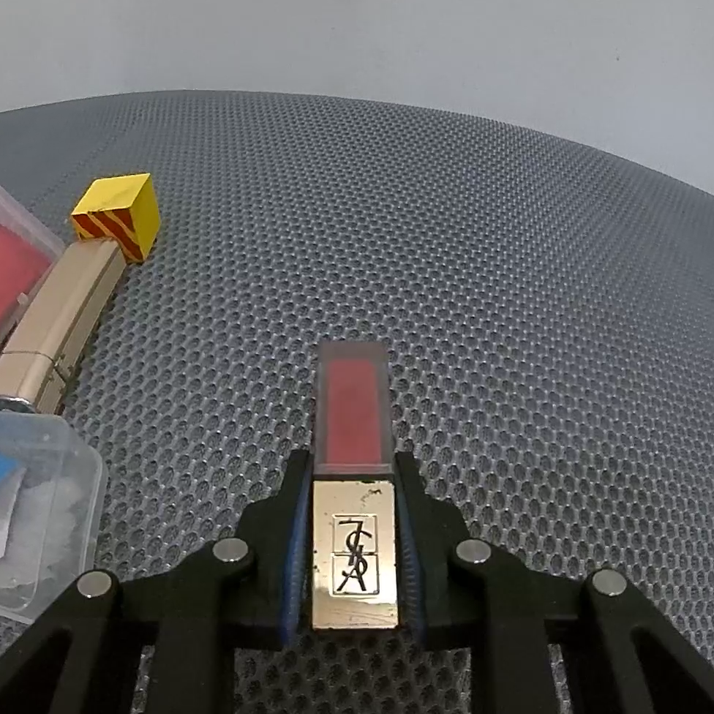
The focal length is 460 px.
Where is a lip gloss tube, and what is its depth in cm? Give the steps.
Position in the image: (352, 417)
Endpoints: (312, 485), (393, 485)
Apparent size = 393 − 312 = 81 px
Real size ≈ 2.0 cm
Depth = focal length × real size ÷ apparent size = 460 × 2.0 ÷ 81 = 11.4 cm
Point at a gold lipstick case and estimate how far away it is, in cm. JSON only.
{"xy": [60, 326], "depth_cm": 14.1}
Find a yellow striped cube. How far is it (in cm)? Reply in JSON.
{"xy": [119, 215], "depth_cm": 16.7}
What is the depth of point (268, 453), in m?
0.13
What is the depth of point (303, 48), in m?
0.31
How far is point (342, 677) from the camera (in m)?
0.10
